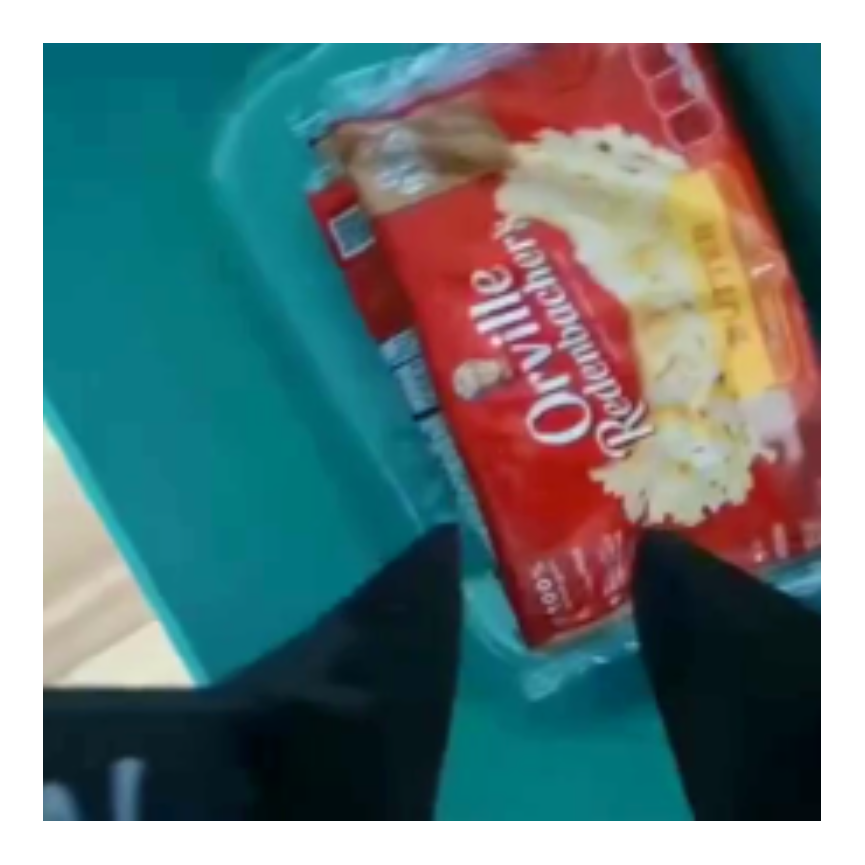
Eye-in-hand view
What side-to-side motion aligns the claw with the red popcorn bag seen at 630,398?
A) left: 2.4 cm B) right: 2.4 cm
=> B)
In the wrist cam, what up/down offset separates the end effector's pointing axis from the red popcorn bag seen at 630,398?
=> up: 0.4 cm
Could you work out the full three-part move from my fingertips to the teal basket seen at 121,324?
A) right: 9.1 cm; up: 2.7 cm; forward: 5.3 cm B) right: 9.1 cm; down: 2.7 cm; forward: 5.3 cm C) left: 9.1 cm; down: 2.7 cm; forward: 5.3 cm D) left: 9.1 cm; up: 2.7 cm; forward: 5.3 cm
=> D)
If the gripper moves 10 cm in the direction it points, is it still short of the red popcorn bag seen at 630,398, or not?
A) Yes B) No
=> B)
